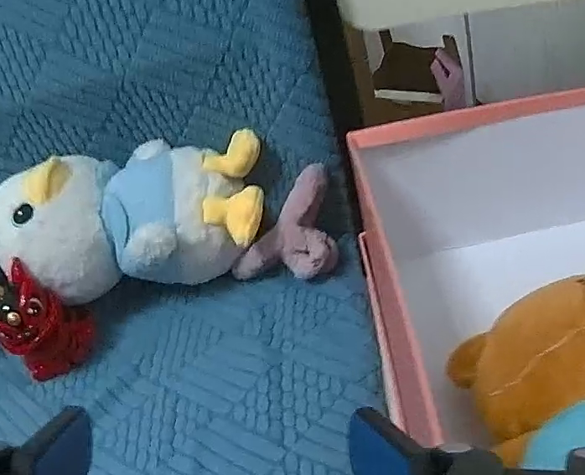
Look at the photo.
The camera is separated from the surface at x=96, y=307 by 0.48 m.
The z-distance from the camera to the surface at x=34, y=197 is 0.42 m.
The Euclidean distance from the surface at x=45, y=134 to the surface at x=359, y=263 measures 0.25 m.
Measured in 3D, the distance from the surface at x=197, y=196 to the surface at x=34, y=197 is 0.12 m.
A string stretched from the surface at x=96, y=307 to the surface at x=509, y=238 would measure 0.33 m.
